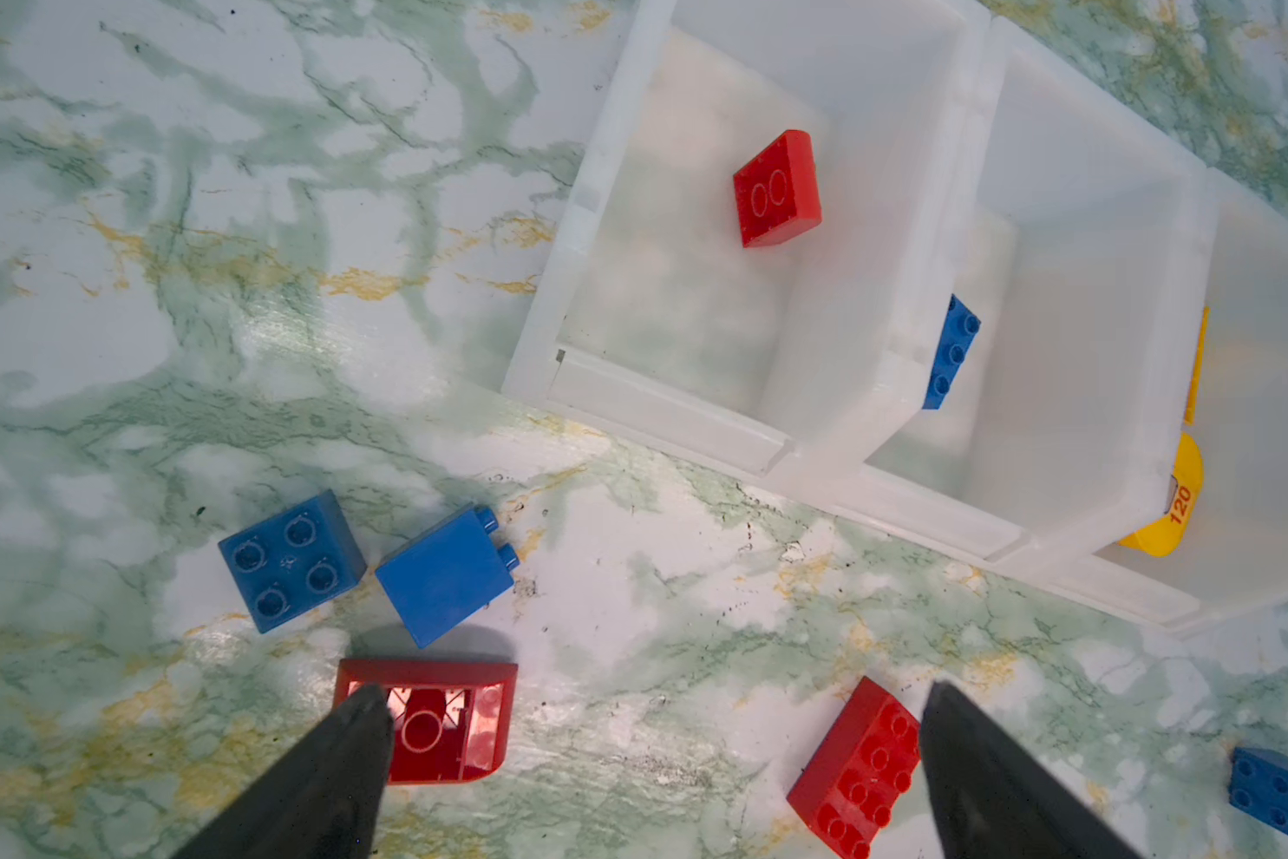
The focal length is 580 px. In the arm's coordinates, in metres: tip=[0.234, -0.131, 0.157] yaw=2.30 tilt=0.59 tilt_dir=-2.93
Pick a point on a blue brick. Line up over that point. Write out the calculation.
Blue brick: pixel (295, 560)
Going straight down, the gripper lands at: (526, 533)
Error right in the picture ≈ -0.079 m
Error up in the picture ≈ 0.001 m
Picture right, in the arm's axes = (cos(yaw), sin(yaw)) = (cos(2.30), sin(2.30)) = (-0.666, 0.746)
Picture up, in the arm's axes = (-sin(yaw), cos(yaw)) = (-0.746, -0.666)
Move = error right · picture right + error up · picture up = -0.079 · (-0.666, 0.746) + 0.001 · (-0.746, -0.666) = (0.052, -0.060) m
Goal = tip + move = (0.234, -0.131) + (0.052, -0.060) = (0.286, -0.191) m
Distance to move = √(0.052² + (-0.060)²) = 0.079 m
Lined up before the move (within 0.02 m)? 0.079 ≥ 0.02, so no
